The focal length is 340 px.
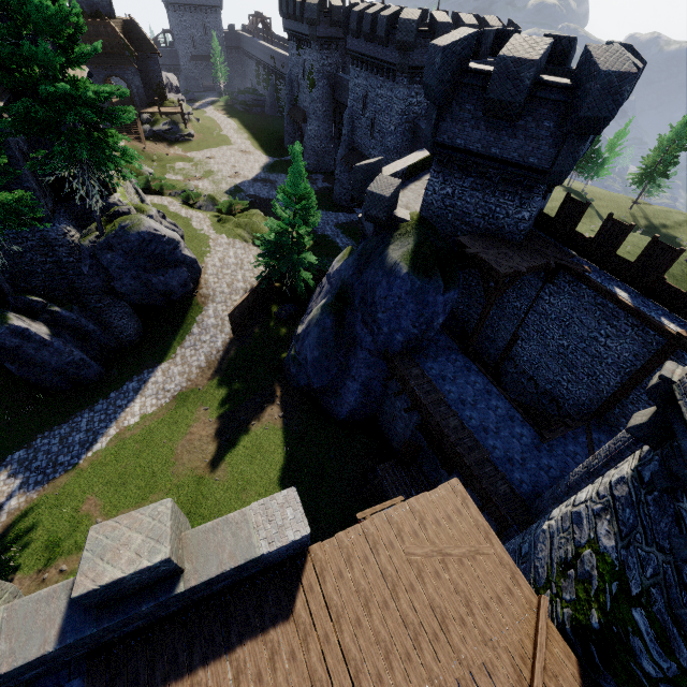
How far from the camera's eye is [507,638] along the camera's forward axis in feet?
21.7

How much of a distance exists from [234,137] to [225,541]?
63.5 meters

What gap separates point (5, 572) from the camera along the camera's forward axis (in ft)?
48.6

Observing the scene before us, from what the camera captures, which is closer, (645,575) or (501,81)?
(645,575)

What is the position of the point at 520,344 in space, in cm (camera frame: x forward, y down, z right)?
(1844, 3, 948)

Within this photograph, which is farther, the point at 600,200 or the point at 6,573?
the point at 600,200

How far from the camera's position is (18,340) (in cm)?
1777

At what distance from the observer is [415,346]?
17.2 m

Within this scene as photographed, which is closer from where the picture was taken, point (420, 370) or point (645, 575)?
point (645, 575)

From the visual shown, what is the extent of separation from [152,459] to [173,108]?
176 ft

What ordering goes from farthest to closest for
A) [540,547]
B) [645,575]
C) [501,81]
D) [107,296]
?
[107,296] → [501,81] → [540,547] → [645,575]

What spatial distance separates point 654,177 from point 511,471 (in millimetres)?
62199

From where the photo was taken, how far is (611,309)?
545 inches

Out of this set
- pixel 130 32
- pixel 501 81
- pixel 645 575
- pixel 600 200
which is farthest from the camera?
pixel 600 200

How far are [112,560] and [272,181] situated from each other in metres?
46.7

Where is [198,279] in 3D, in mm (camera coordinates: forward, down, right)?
(26062, -4846, -11036)

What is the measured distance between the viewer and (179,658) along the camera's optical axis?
6102 millimetres

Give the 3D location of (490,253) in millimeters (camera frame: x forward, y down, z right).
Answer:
(14758, -3851, 6295)

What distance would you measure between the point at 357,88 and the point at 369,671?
4165cm

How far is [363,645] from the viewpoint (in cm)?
639

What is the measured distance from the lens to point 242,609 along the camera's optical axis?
664 cm

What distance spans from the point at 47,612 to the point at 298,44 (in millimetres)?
56960

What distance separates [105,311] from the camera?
22375mm
